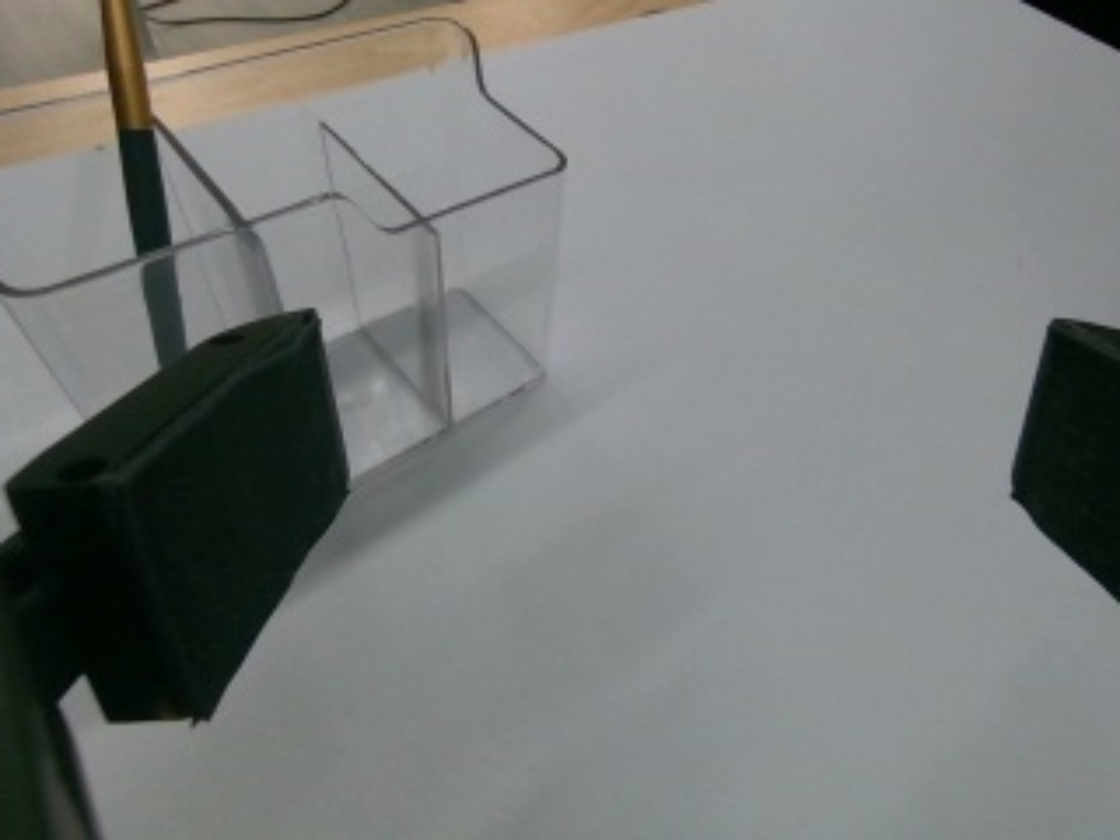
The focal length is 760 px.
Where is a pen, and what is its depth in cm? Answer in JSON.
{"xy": [155, 222], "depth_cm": 17.7}
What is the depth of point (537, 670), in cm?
20.3
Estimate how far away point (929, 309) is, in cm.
32.0
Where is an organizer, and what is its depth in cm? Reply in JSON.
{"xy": [397, 257], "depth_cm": 17.9}
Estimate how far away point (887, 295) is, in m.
0.322
